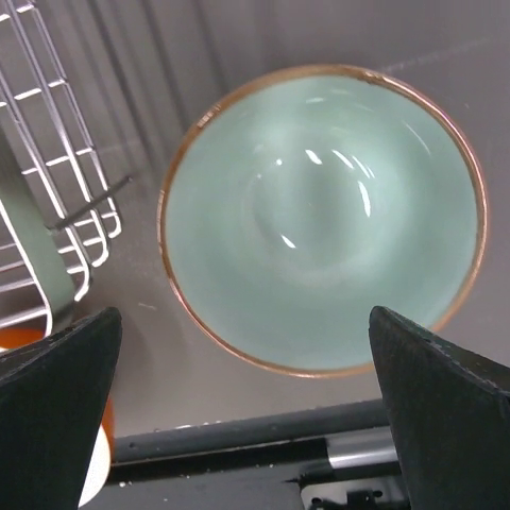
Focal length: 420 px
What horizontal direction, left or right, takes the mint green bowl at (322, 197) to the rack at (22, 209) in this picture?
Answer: left
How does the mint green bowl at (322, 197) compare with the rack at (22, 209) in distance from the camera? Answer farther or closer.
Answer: farther
